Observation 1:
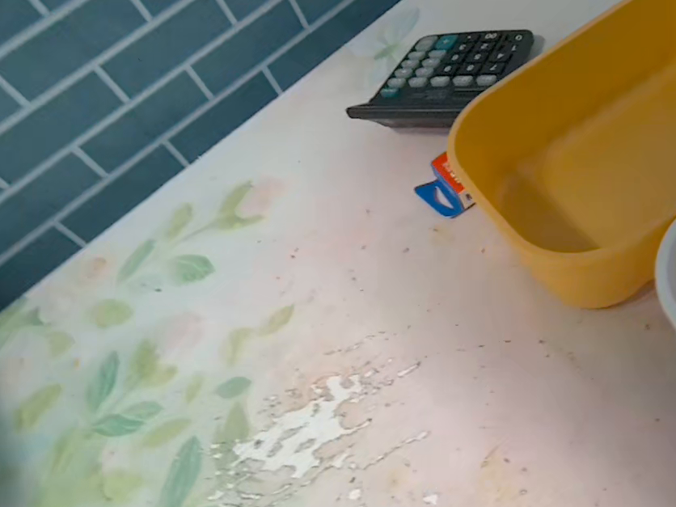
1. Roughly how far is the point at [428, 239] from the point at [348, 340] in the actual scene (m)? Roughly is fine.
Roughly 0.09 m.
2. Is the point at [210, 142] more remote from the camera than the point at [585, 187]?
yes
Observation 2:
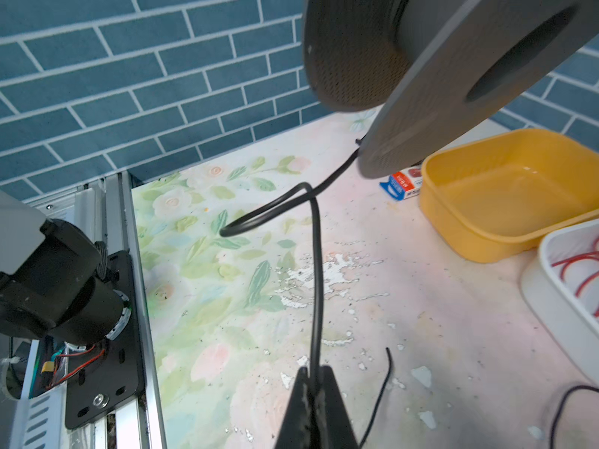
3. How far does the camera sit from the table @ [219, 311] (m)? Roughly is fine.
Roughly 0.32 m.
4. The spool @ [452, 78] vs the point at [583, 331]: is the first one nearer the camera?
yes
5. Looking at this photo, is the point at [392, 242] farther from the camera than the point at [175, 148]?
no
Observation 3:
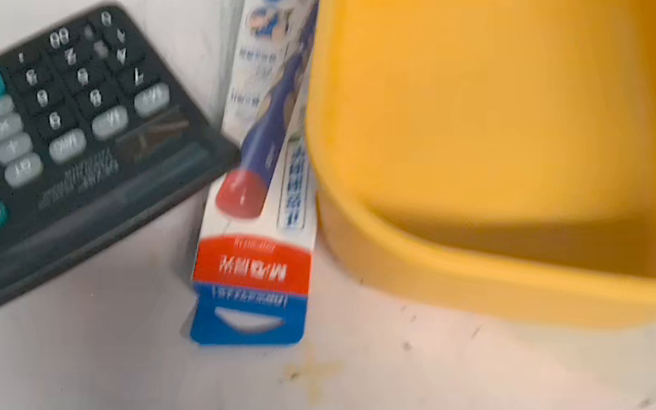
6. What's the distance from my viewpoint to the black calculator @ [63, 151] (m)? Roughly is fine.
It's about 0.22 m away.
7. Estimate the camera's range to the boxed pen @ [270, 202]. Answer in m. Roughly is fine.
The boxed pen @ [270, 202] sits about 0.23 m away.
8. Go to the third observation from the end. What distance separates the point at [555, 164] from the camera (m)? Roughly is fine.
The point at [555, 164] sits about 0.39 m away.
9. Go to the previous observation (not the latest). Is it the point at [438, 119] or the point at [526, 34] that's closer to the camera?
The point at [526, 34] is nearer the lens.
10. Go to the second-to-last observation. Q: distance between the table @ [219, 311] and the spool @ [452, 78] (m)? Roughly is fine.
Best guess: 0.31 m.
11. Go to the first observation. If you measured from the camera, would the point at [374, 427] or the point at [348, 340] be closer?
The point at [374, 427] is closer.
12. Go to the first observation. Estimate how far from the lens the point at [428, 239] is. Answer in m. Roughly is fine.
0.41 m from the camera.
